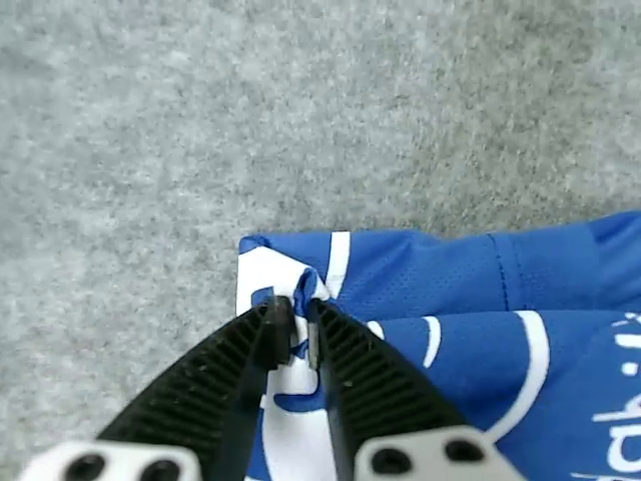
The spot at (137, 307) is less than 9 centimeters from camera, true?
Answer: No.
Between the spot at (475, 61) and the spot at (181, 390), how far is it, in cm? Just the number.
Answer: 11.3
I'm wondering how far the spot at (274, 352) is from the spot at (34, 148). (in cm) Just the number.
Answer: 8.2
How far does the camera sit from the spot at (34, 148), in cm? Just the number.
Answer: 12.0
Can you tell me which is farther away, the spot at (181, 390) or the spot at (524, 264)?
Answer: spot at (524, 264)
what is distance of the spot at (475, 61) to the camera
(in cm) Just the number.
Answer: 12.7
